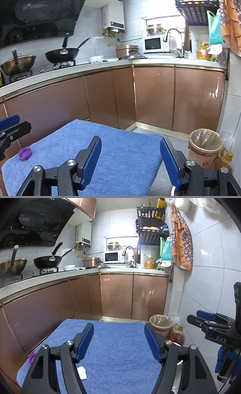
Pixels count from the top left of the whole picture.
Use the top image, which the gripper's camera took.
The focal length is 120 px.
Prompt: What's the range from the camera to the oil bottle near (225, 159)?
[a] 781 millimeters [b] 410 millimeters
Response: [b]

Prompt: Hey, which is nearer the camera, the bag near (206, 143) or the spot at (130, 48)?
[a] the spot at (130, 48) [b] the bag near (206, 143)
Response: [b]

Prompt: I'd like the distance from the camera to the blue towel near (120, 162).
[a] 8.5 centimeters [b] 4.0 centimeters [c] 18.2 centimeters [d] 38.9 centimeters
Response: [d]

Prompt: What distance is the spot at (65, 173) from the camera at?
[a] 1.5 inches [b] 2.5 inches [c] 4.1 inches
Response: [b]

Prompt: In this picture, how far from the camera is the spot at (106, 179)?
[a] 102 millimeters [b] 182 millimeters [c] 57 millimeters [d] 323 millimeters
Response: [d]

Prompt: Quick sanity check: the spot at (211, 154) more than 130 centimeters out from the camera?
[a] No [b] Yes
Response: [a]

